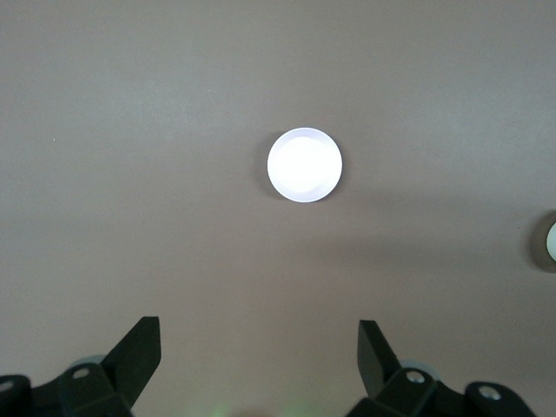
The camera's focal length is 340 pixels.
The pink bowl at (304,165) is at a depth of 58.3 centimetres.
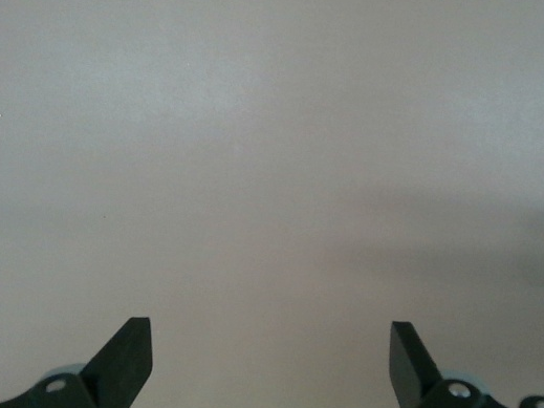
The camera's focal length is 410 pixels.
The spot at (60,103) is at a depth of 60.3 centimetres.
